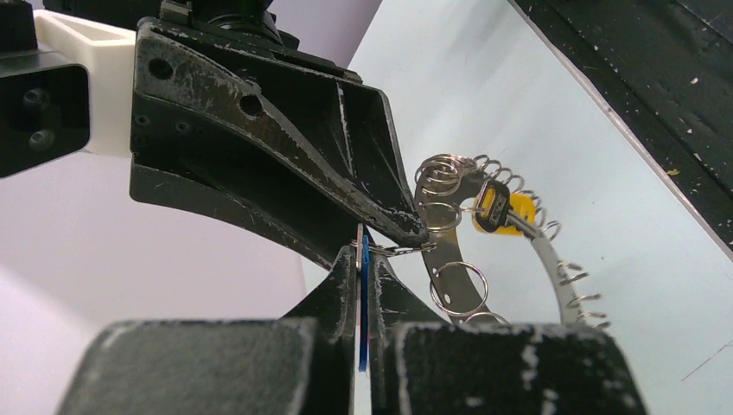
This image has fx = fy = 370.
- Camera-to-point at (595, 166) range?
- 34 cm
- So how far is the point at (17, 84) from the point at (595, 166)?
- 39 cm
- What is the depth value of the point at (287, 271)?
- 90 cm
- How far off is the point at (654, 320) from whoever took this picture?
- 29 cm
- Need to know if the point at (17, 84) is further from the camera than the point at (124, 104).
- No
